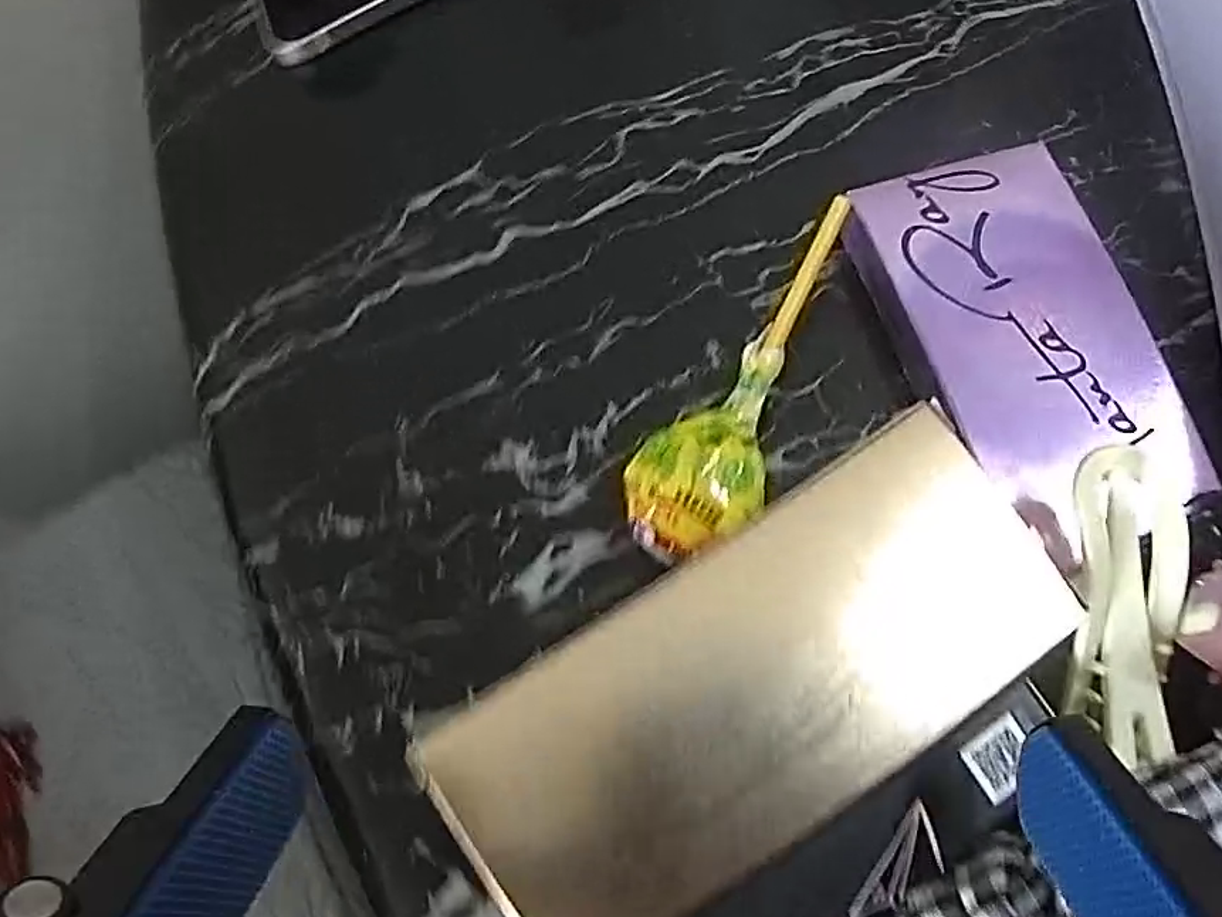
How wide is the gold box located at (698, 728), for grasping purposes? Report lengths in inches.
1.7 inches
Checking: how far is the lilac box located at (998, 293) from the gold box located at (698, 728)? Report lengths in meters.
0.102 meters
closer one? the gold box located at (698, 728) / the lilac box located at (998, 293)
the gold box
